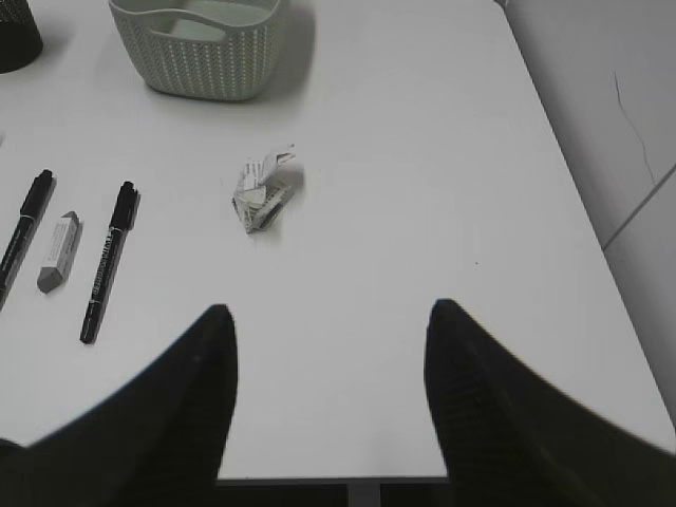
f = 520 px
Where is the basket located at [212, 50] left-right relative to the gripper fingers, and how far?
Left by 0.10 m

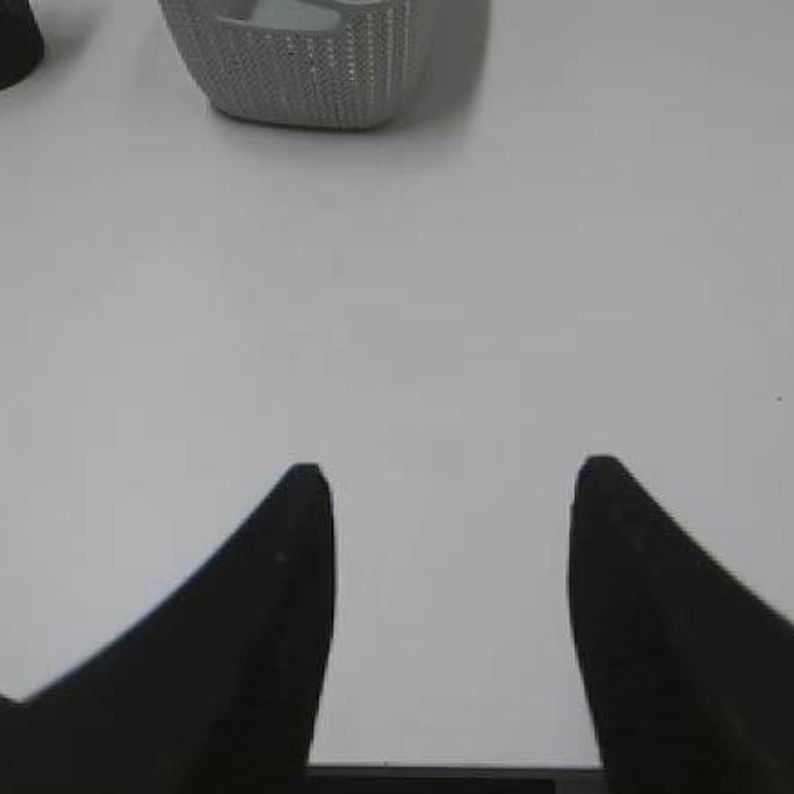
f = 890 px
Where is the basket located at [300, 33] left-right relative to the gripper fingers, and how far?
Left by 0.07 m

